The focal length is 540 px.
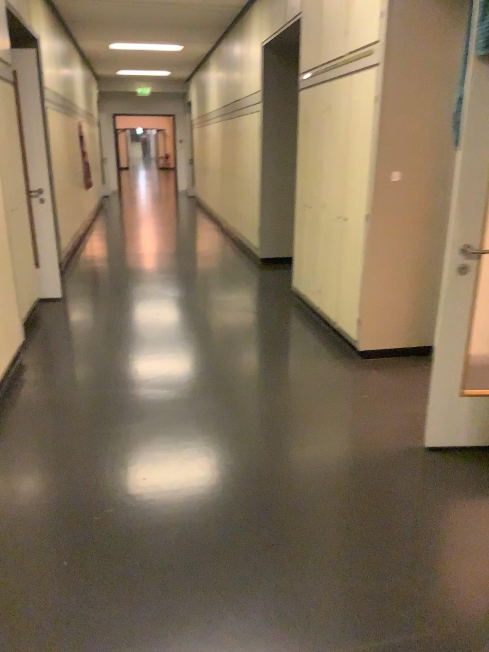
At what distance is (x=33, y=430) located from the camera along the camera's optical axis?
9.08 ft

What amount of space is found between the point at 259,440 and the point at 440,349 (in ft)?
3.18

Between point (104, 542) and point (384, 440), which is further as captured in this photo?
point (384, 440)

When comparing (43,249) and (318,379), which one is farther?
(43,249)

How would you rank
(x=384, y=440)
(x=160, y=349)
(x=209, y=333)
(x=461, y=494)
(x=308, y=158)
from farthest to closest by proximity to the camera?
1. (x=308, y=158)
2. (x=209, y=333)
3. (x=160, y=349)
4. (x=384, y=440)
5. (x=461, y=494)

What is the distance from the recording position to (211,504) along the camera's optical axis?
222 cm

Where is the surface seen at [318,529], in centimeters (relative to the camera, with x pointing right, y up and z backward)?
(29, -80, -207)

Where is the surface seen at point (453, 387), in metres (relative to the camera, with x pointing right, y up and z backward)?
(0.98, -0.32, -2.54)

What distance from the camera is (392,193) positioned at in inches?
134

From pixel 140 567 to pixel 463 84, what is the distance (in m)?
2.25

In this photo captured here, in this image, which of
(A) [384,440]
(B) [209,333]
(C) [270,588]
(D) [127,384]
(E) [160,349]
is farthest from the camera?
(B) [209,333]

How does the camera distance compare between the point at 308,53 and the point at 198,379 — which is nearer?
the point at 198,379

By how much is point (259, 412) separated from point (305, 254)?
216 cm

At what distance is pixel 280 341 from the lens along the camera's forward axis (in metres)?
4.02

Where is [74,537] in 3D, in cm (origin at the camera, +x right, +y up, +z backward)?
(-63, -82, -203)

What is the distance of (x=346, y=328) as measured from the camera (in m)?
3.83

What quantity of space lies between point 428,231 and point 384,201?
15.5 inches

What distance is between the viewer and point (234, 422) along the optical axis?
9.42 ft

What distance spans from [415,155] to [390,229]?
1.54 feet

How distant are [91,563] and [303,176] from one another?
12.1 feet

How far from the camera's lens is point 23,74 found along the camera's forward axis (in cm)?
416

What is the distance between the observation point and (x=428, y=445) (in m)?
2.61

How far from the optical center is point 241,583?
1.82m
